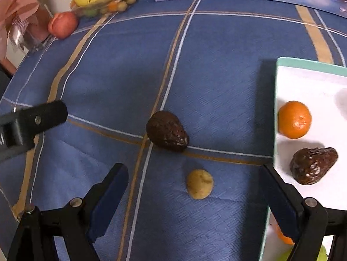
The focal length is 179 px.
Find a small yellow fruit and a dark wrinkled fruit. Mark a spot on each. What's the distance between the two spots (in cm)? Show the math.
Small yellow fruit: at (199, 183), depth: about 14.4 cm
Dark wrinkled fruit: at (167, 131), depth: about 16.4 cm
Difference across the image: about 5.2 cm
Depth difference = 16.4 - 14.4 = 2.0 cm
Total distance = sqrt(difference across the image^2 + depth difference^2) = sqrt(5.2^2 + 2.0^2) = 5.6 cm
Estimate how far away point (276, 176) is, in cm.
8.8
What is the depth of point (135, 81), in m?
0.227
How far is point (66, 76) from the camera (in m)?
0.270
